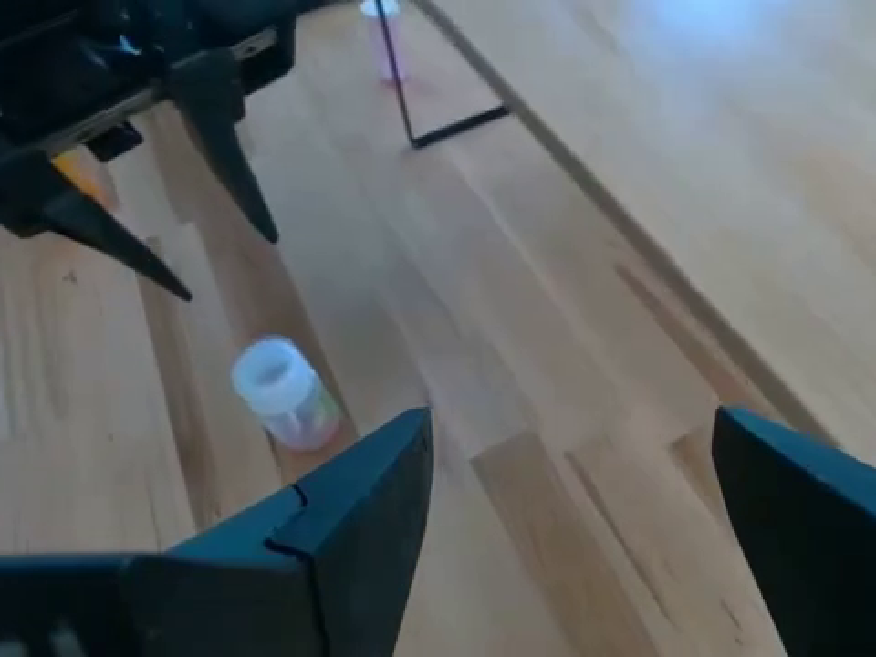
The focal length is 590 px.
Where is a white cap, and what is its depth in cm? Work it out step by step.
Position in the image: (272, 375)
Edges: (247, 347), (298, 406)
Size in the image = √((298 - 247)² + (406 - 347)²) = 78 px
True size ≈ 3.7 cm
Depth = focal length × true size / size in the image = 590 × 3.7 / 78 = 28.0 cm
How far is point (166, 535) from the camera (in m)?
0.285
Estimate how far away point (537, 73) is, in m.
0.239
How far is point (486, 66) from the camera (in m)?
0.247
